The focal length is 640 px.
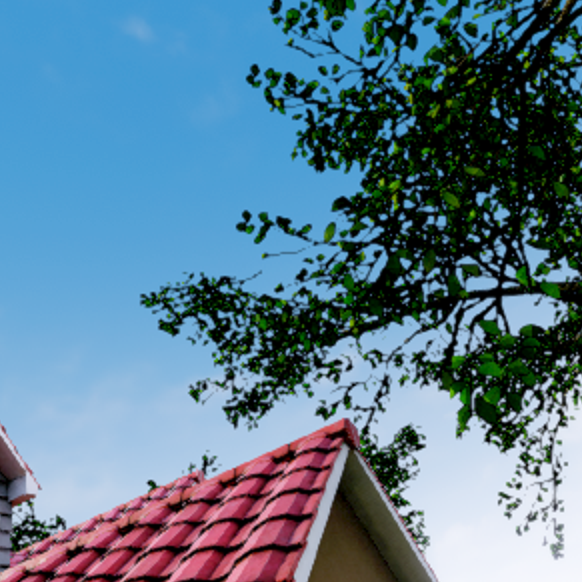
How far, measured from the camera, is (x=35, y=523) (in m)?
36.7

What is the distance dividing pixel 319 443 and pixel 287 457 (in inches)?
17.6

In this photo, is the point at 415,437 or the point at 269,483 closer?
the point at 269,483

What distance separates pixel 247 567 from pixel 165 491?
12.3m

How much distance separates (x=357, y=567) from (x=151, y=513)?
6.48 ft

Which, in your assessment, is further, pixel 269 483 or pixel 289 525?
pixel 269 483

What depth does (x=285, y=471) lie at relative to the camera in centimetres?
545

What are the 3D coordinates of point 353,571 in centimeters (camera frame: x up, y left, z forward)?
(-233, -58, 557)

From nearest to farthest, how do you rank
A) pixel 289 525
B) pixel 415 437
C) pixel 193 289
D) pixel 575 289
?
pixel 289 525 < pixel 575 289 < pixel 193 289 < pixel 415 437

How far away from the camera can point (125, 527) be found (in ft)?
21.3

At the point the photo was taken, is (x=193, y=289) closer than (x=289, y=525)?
No

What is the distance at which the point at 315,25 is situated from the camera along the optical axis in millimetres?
6390

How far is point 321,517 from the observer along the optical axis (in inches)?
181

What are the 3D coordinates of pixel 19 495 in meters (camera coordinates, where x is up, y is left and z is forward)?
(-3.09, 4.06, 10.95)

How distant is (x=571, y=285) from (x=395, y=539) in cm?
797

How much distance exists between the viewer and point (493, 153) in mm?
6536

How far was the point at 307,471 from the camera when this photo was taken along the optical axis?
16.9 ft

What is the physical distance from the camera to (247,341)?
1405cm

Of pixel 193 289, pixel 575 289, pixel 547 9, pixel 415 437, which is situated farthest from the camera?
pixel 415 437

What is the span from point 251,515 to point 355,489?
148 cm

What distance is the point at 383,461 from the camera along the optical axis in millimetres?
33633

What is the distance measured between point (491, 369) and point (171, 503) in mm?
4209

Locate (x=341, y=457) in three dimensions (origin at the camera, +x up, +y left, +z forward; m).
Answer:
(-1.39, -0.48, 5.58)
